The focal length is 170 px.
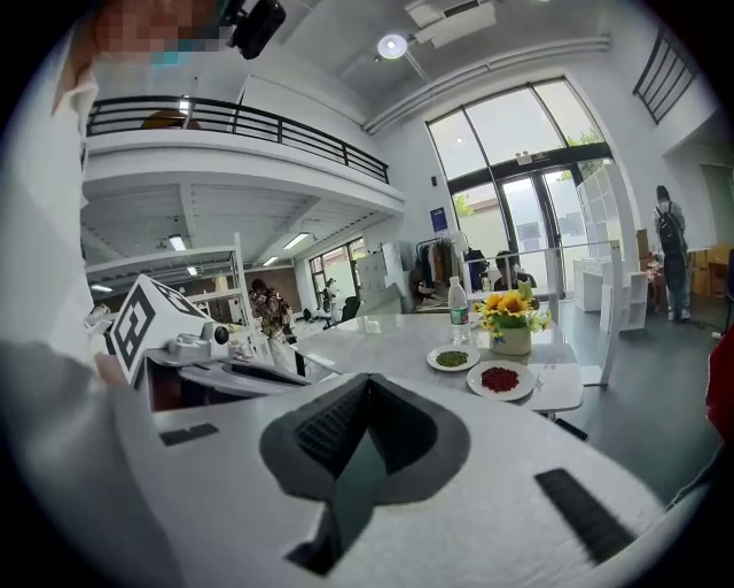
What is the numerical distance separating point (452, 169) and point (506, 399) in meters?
4.244

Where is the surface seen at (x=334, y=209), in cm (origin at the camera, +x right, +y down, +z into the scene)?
(-73.8, -170.4, 350.0)

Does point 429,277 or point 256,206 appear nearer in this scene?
point 256,206

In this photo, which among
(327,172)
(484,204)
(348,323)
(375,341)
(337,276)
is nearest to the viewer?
(375,341)

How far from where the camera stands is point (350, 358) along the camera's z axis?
628 millimetres

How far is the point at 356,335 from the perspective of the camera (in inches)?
35.28

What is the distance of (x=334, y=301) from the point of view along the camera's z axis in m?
5.515

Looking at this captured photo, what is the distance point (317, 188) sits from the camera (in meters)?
2.224

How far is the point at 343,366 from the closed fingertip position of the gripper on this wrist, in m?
0.518

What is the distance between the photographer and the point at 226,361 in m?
0.129

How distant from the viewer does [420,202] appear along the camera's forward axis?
3453 mm

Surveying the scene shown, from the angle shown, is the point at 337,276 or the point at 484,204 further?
the point at 337,276

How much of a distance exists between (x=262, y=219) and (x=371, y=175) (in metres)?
2.484

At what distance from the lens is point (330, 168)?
2.278m

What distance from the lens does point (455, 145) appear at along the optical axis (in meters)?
2.889

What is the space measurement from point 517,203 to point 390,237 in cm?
282.2

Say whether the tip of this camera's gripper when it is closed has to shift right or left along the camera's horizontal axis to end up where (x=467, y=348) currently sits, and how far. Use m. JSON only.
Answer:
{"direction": "right", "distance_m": 0.318}

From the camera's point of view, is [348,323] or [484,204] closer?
[348,323]

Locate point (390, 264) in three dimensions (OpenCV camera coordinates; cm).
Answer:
(48.1, -53.0, 376.0)

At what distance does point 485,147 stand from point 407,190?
1932 mm

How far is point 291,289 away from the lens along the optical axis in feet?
20.506

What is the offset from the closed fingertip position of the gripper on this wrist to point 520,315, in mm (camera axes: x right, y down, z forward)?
(384, 13, 241)

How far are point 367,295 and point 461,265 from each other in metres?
2.318

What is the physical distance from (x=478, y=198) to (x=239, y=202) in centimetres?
436.0

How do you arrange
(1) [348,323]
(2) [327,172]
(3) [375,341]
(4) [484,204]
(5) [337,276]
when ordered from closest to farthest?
(3) [375,341] → (1) [348,323] → (2) [327,172] → (4) [484,204] → (5) [337,276]

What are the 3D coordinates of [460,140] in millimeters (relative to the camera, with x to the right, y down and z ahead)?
(1987, -3205, 2802)

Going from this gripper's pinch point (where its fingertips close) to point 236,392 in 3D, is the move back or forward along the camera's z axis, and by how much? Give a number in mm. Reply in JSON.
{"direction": "back", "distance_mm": 27}
